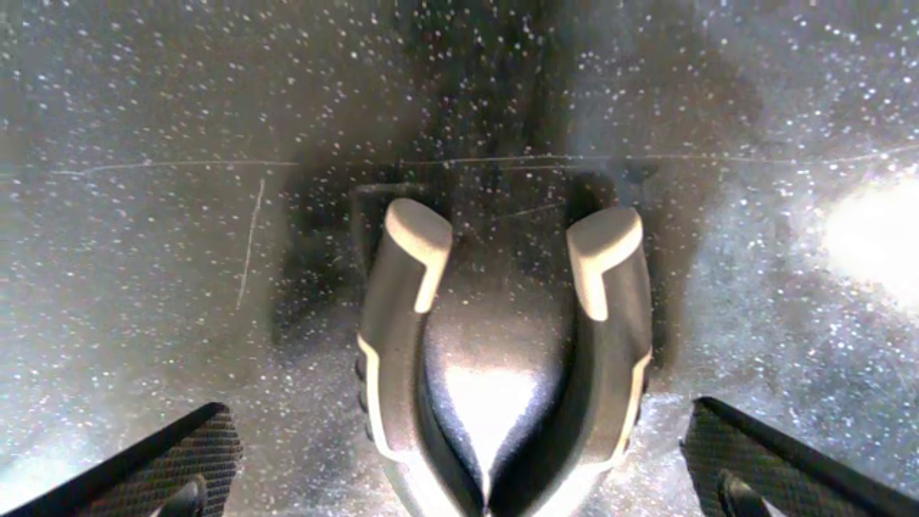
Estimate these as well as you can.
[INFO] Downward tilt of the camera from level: 66 degrees
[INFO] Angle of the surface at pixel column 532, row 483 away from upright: 2 degrees
